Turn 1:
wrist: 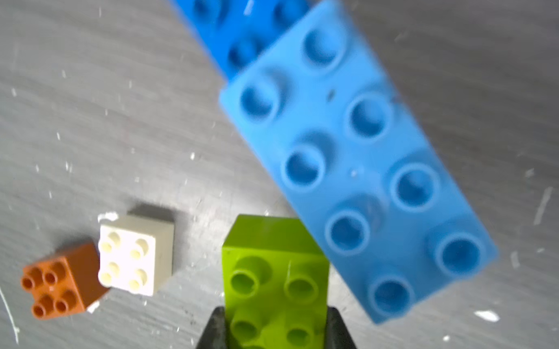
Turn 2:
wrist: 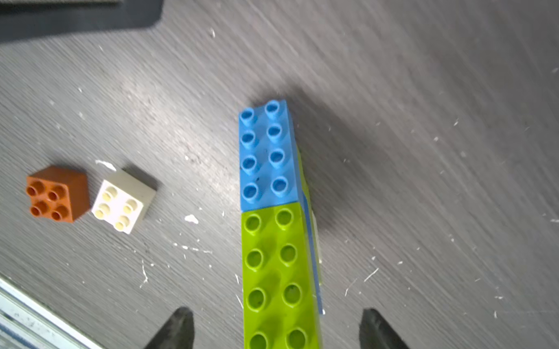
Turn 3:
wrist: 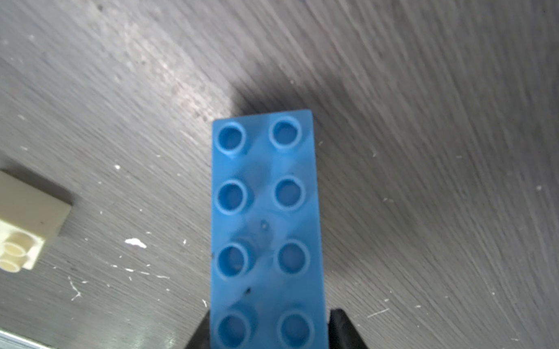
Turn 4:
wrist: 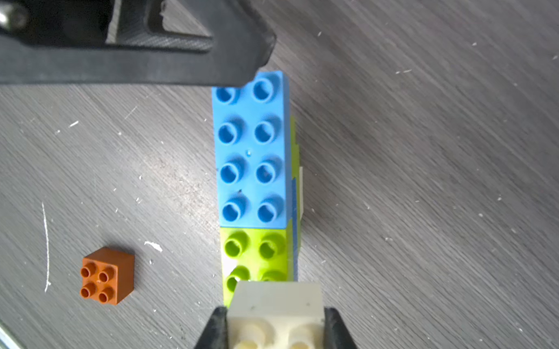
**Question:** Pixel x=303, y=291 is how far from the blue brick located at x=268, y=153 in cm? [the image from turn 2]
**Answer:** 6.7

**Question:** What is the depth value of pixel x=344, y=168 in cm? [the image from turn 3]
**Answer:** 10.7

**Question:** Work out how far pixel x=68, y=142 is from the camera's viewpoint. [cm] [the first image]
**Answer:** 16.4

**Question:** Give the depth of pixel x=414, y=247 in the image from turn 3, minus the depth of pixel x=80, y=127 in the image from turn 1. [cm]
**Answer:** -2.7

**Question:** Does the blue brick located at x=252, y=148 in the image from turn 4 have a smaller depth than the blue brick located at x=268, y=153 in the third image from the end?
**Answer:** Yes

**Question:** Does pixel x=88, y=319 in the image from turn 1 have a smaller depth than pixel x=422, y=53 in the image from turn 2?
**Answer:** No

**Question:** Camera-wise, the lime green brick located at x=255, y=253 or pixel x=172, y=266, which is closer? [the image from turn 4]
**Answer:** lime green brick located at x=255, y=253

